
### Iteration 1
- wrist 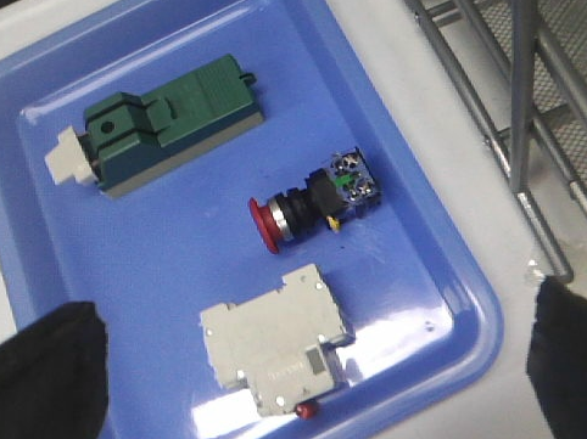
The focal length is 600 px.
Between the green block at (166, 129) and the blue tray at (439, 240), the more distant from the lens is the green block.
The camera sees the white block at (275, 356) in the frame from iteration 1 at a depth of 326 mm.

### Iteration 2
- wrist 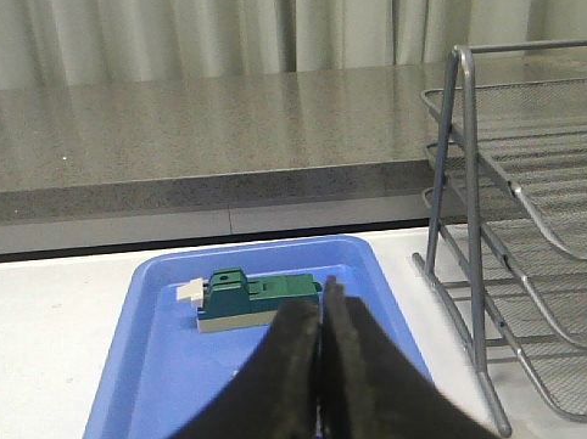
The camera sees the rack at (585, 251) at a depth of 377 mm.
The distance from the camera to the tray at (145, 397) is 516 mm.

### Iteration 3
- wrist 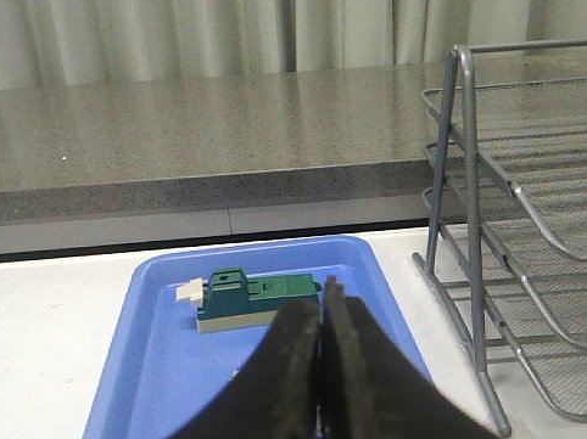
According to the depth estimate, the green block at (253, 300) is 583 mm from the camera.
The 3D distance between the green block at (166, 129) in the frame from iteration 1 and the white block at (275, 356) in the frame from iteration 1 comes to 162 mm.
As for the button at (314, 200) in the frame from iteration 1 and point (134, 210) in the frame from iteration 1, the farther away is point (134, 210) in the frame from iteration 1.
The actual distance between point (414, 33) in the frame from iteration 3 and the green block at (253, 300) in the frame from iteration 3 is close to 884 mm.
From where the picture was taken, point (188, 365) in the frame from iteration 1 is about 372 mm away.
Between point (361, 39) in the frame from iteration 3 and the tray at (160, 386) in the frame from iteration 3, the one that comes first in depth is the tray at (160, 386) in the frame from iteration 3.
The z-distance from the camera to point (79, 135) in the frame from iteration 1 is 388 mm.
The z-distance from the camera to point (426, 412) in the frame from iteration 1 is 338 mm.
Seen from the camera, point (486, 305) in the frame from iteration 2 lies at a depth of 479 mm.
